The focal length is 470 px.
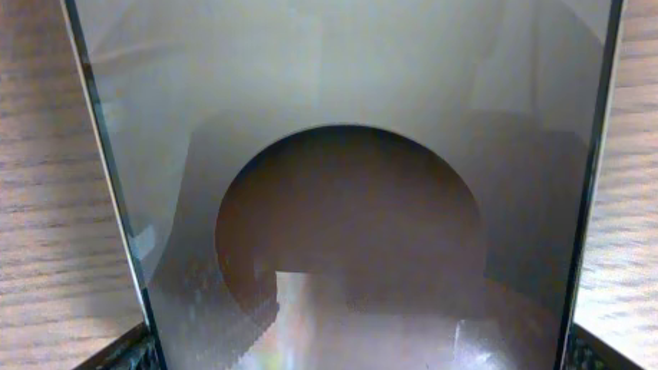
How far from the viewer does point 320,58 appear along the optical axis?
0.066 metres

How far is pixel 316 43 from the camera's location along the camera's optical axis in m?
0.066

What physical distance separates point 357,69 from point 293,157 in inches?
0.66

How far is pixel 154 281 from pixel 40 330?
0.039 m

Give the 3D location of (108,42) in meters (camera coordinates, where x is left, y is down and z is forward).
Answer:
(0.031, -0.020, 0.069)

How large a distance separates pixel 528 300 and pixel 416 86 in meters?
0.043

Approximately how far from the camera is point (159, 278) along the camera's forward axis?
0.083 meters

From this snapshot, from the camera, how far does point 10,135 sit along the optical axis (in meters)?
0.087

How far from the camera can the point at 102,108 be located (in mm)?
73

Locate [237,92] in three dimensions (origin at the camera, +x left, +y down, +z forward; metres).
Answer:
(0.013, -0.014, 0.070)

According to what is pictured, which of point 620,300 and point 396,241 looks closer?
point 396,241

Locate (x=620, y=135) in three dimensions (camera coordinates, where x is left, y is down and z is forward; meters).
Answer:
(-0.055, -0.009, 0.082)

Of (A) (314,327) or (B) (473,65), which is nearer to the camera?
(B) (473,65)

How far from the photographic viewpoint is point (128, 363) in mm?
80

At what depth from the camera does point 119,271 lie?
3.83 inches

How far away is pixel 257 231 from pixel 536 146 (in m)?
0.047

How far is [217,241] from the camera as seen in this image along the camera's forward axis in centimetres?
8.0

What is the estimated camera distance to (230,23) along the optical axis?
0.066 m

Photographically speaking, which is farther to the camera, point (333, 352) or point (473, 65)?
point (333, 352)

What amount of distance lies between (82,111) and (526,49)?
74mm
